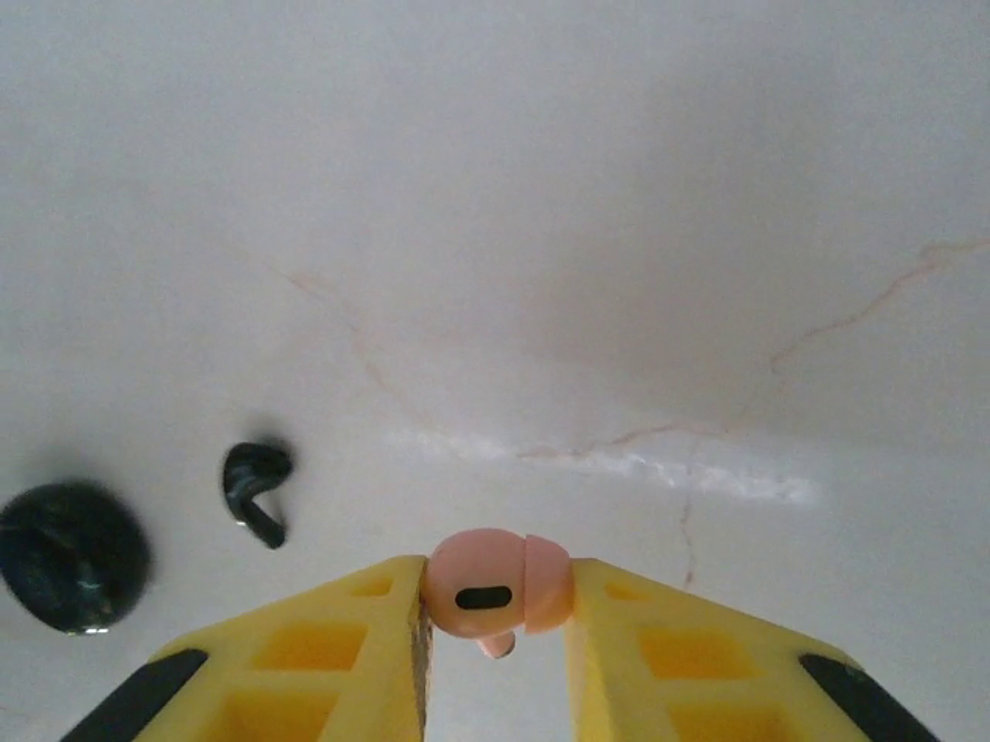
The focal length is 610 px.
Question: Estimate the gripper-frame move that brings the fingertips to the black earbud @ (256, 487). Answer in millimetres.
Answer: In the tool frame, the offset from the fingertips to the black earbud @ (256, 487) is 60 mm to the left, 20 mm down and 51 mm forward.

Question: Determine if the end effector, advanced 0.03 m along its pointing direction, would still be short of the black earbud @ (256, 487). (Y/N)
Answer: Y.

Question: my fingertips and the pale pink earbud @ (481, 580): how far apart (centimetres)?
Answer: roughly 1.7 cm

